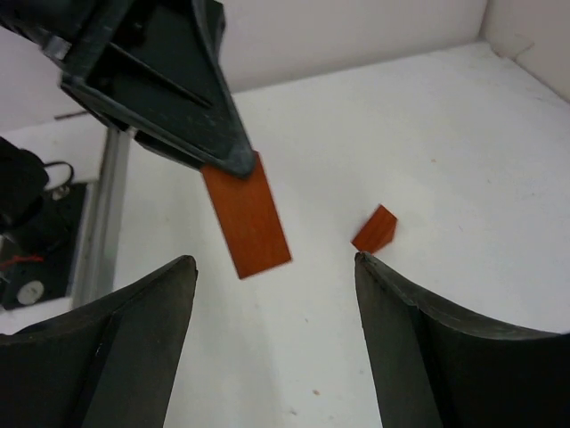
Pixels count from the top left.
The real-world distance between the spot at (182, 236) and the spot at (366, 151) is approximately 11.3 in.
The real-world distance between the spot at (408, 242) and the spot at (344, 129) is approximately 8.8 in.
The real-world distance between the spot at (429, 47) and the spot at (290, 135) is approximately 14.5 in.
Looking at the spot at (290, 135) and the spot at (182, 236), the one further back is the spot at (290, 135).
